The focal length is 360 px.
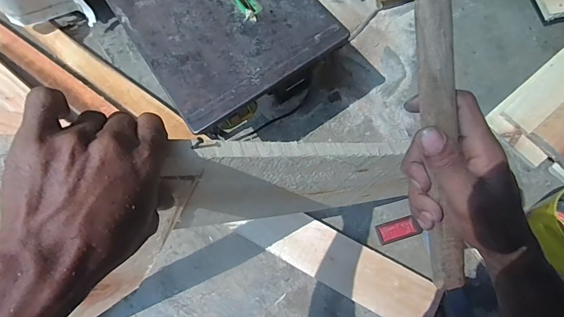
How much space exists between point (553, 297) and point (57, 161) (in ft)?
1.295

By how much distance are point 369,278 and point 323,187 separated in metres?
0.304

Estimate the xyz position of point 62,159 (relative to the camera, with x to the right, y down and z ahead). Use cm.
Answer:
(-13.7, 0.0, 24.5)

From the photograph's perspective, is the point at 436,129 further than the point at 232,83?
No

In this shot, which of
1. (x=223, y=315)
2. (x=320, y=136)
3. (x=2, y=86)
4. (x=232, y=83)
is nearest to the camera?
(x=232, y=83)

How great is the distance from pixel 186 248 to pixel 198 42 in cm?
42.0

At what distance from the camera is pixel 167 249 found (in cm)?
79.1

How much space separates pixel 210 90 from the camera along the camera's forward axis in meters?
0.642

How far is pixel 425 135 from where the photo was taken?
0.815 feet

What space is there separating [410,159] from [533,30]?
0.806 meters

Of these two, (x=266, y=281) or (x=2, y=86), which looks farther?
(x=2, y=86)

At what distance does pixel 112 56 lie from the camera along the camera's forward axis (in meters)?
1.022

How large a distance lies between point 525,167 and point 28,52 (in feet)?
4.072

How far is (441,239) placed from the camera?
1.042 ft

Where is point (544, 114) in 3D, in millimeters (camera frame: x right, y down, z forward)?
(542, -91, 688)

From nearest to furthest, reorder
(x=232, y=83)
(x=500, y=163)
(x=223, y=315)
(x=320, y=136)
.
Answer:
(x=500, y=163), (x=232, y=83), (x=223, y=315), (x=320, y=136)

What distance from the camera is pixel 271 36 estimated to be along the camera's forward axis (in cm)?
66.5

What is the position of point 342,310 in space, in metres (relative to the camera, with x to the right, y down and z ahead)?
(0.117, 0.287, 0.683)

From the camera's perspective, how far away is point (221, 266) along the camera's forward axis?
0.772 metres

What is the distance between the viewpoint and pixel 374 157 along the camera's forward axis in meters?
0.442

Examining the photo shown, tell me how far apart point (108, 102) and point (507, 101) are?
93.6 centimetres

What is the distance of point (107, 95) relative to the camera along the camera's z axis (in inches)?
37.04

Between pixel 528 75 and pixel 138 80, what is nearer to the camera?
pixel 528 75
